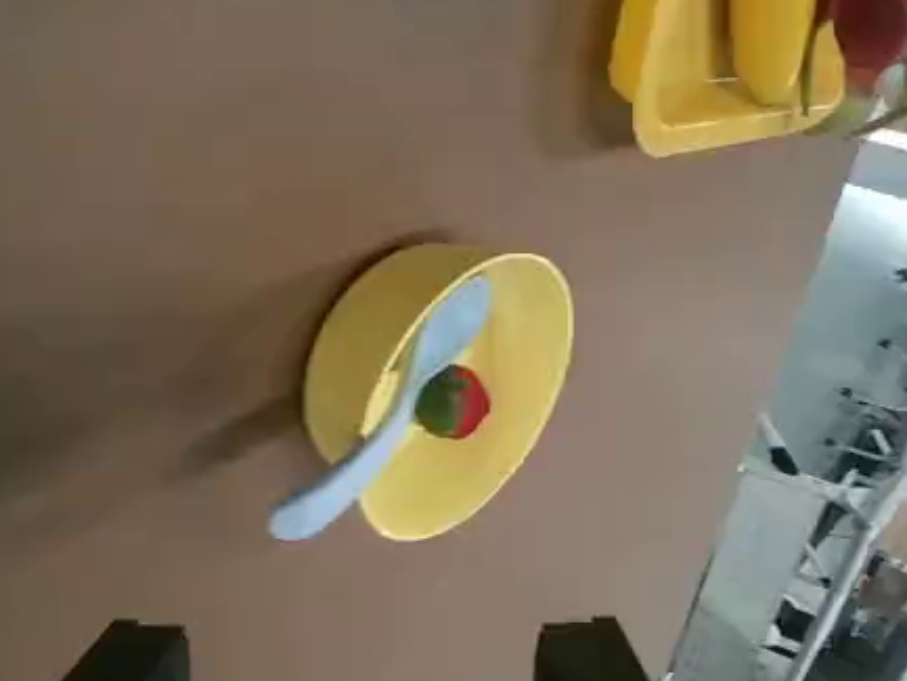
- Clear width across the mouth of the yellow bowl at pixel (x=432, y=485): 11 centimeters
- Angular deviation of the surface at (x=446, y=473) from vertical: 20 degrees
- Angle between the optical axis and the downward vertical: 56 degrees
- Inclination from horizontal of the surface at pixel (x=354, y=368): 75 degrees
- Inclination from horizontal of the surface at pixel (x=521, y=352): 71 degrees
